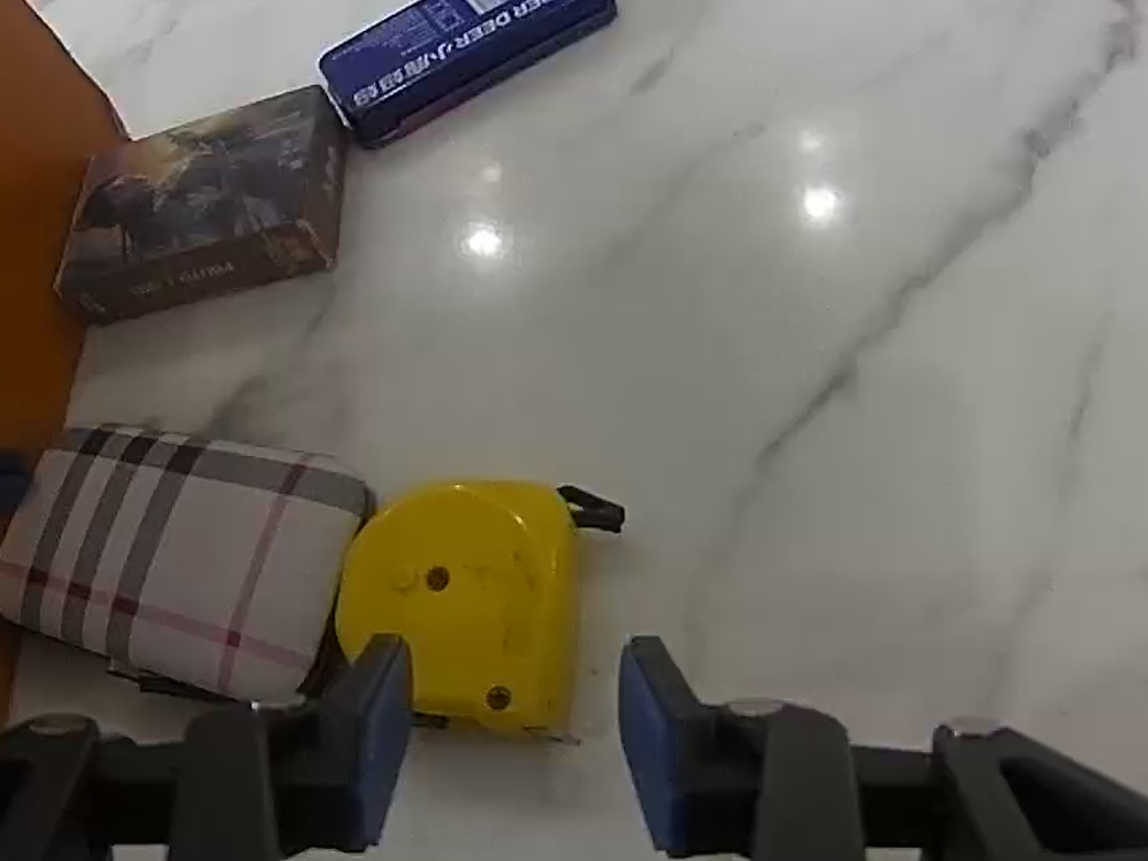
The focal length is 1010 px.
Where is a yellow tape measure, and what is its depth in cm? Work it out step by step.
Location: (463, 599)
Opposite edges: (451, 723), (461, 481)
Size in pixels = sqrt((461 - 451)**2 + (723 - 481)**2) = 242 px
Actual size ~ 5.0 cm
Depth = focal length * actual size / size in pixels = 1010 * 5.0 / 242 = 20.9 cm
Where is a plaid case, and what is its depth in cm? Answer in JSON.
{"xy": [180, 558], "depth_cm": 22.2}
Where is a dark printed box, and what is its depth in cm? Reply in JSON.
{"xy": [214, 209], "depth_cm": 27.1}
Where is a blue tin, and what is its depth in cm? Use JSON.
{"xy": [469, 41], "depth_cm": 29.0}
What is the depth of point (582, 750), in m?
0.199
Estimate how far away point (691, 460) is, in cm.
22.2
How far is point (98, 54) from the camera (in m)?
0.379
